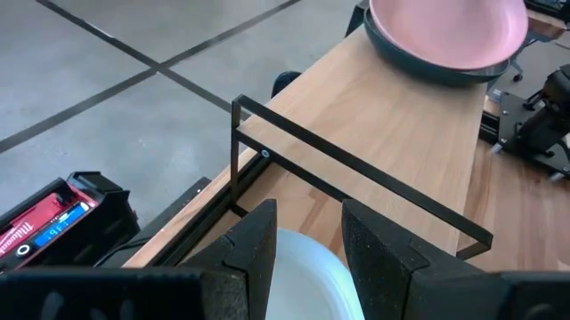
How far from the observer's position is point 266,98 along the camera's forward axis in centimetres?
188.6

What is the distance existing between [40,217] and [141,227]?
1.530 ft

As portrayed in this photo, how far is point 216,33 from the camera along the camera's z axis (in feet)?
7.63

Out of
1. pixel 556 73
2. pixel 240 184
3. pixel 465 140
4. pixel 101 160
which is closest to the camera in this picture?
pixel 465 140

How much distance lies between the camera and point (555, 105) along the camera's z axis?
46.5 cm

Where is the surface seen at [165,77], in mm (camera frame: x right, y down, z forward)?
(-784, -547, 1852)

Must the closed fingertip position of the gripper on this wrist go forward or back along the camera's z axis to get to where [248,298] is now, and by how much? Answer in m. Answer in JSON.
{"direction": "back", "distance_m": 0.050}

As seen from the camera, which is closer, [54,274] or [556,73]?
[54,274]

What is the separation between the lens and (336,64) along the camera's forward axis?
1.119ft

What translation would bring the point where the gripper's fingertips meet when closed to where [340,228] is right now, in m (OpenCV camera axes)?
(0.059, 0.066, 0.260)

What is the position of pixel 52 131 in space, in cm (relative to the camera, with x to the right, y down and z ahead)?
(-117.1, -15.7, 143.0)

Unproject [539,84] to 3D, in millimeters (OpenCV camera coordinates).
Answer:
(2268, -698, 2564)

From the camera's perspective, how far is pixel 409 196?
189mm

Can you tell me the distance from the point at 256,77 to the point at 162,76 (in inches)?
24.27

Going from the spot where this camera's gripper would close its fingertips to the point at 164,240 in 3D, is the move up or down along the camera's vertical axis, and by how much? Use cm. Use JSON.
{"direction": "down", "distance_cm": 6.5}

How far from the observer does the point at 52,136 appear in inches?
55.47

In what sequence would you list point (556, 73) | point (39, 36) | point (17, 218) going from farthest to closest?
point (39, 36) → point (17, 218) → point (556, 73)

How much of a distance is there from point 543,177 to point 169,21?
257.0 centimetres

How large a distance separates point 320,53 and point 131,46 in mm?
1412

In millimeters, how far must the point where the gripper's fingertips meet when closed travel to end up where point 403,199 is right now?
145

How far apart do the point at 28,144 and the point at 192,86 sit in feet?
2.91

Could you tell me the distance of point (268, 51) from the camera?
2.27 m

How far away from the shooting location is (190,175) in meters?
1.40

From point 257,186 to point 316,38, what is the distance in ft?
8.01

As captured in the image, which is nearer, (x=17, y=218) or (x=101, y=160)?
(x=17, y=218)

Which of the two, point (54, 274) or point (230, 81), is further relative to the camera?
point (230, 81)

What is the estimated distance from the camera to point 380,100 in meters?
0.31
